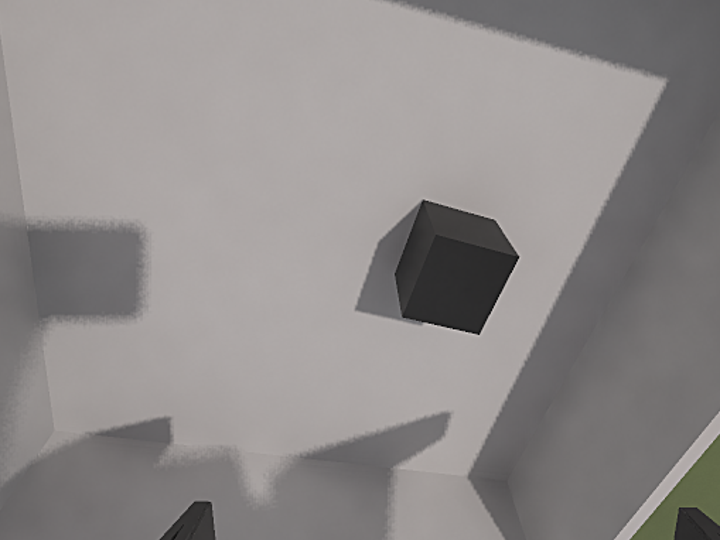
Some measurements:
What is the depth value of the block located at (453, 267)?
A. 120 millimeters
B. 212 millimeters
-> A.
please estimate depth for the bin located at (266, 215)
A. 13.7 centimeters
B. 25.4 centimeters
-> A.
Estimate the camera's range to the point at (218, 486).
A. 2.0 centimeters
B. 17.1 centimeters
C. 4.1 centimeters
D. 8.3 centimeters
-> B.
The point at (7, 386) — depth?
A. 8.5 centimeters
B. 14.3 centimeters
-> B.
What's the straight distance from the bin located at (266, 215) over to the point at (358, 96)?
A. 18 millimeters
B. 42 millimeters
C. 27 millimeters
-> B.
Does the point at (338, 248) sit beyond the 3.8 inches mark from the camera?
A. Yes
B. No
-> A.
